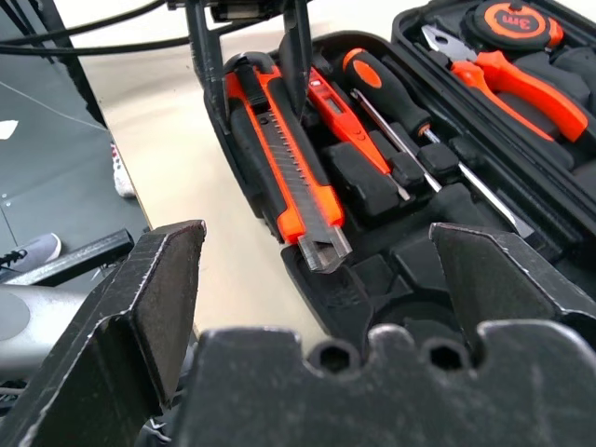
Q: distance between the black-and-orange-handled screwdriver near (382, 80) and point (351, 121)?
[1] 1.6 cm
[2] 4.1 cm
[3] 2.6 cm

[2]

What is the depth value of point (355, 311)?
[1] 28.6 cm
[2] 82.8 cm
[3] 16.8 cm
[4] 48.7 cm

[3]

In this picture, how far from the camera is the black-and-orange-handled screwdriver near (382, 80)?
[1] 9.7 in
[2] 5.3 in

[1]

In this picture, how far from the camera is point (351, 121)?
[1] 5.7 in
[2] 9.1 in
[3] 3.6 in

[2]

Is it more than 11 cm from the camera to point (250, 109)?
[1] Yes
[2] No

[1]

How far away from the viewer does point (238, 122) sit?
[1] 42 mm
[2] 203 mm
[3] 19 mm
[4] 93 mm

[2]

